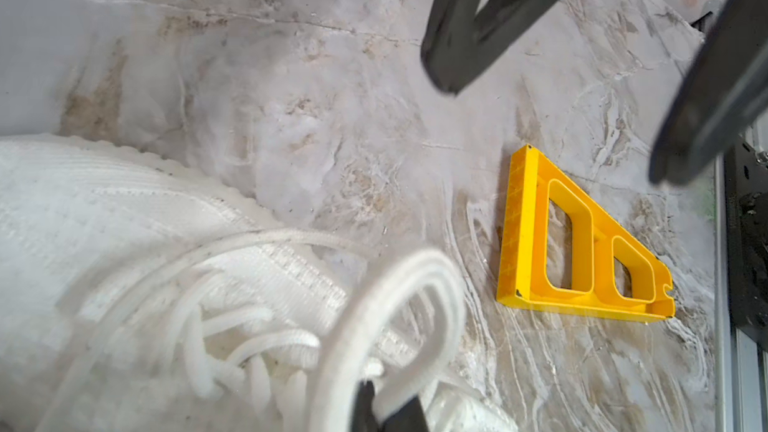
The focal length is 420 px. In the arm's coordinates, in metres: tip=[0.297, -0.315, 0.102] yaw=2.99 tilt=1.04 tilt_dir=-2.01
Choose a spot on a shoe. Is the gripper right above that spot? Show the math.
Shoe: pixel (121, 305)
Where the gripper would land: (287, 408)
Offset right in the image ≈ -0.061 m
Offset up in the image ≈ 0.023 m
Image right, in the arm's axes = (cos(yaw), sin(yaw)) = (cos(2.99), sin(2.99)) = (-0.989, 0.151)
Image up, in the arm's axes = (-sin(yaw), cos(yaw)) = (-0.151, -0.989)
Move = offset right × image right + offset up × image up = -0.061 × (-0.989, 0.151) + 0.023 × (-0.151, -0.989) = (0.057, -0.032) m
New position = tip + move = (0.297, -0.315) + (0.057, -0.032) = (0.354, -0.347) m
Length of the move = √(0.057² + (-0.032)²) = 0.065 m
Lined up (within 0.02 m)? 0.065 ≥ 0.02, so no
